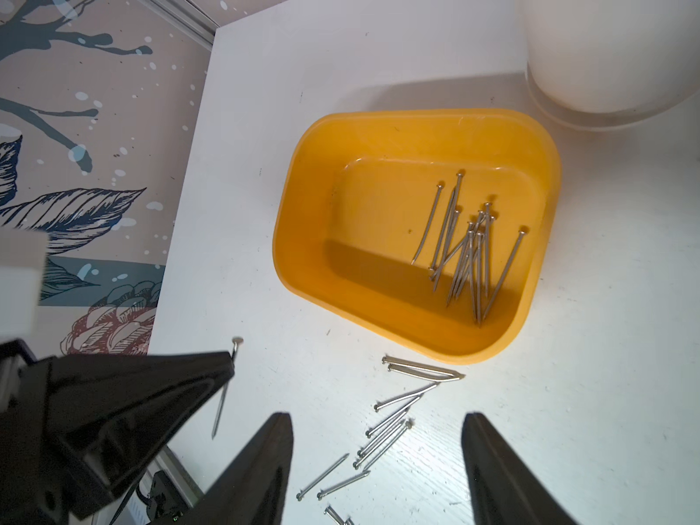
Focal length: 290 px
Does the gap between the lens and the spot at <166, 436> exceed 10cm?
yes

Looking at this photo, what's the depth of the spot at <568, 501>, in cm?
Looks like 19.6cm.

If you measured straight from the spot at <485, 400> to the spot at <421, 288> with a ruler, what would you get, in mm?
My estimate is 102mm.

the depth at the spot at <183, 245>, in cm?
56.8cm.

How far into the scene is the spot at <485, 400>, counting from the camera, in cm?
Close to 23.5cm.

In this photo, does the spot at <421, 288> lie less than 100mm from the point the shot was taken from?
no

